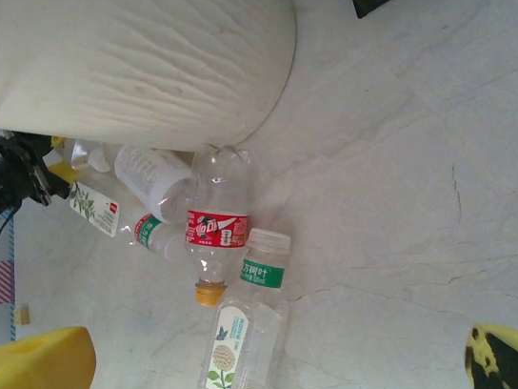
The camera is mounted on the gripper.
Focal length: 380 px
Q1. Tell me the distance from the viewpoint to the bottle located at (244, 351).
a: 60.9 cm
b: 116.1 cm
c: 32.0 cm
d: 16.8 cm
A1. c

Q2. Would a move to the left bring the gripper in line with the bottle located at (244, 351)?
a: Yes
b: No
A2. a

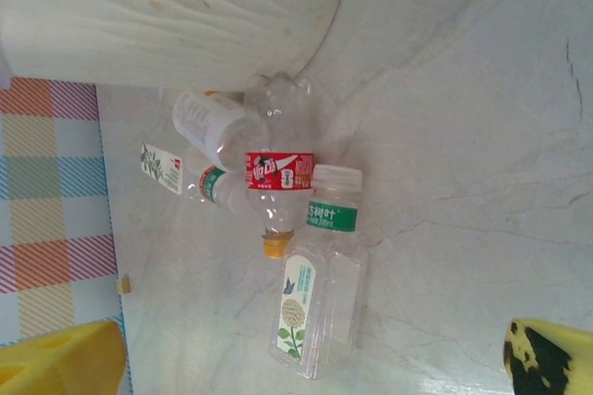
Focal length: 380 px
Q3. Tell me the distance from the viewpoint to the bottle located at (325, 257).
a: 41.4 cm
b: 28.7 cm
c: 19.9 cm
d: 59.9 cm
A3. b

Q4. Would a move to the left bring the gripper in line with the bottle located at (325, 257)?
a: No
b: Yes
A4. a

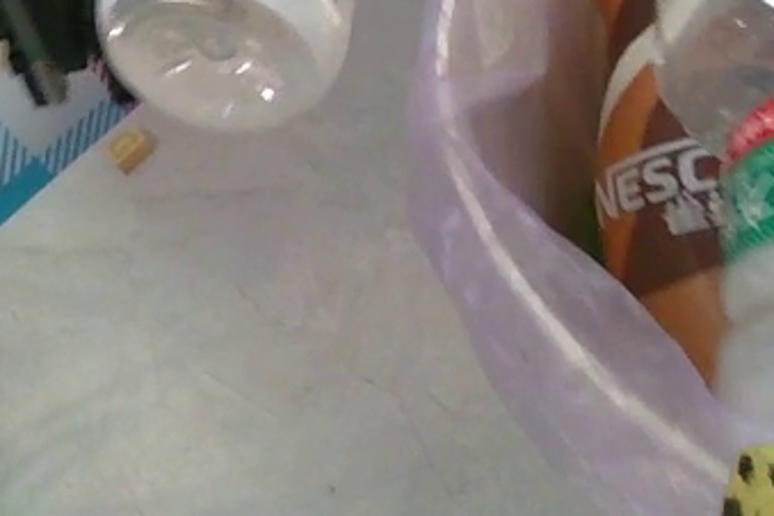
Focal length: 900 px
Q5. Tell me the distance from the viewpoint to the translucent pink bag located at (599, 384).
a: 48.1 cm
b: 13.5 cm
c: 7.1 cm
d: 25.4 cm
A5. b

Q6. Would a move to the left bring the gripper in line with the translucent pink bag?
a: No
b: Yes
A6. a

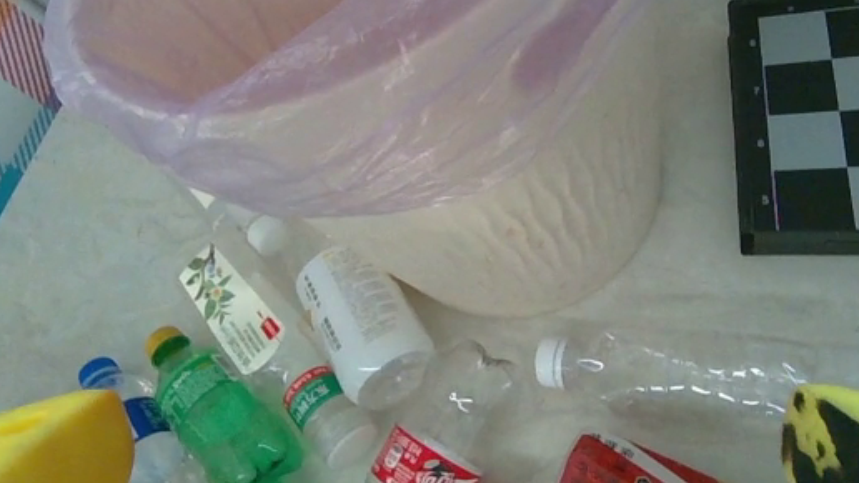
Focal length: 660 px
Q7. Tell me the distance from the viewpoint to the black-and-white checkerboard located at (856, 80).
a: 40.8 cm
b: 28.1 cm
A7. a

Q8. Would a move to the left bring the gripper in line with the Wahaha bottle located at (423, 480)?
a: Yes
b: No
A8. a

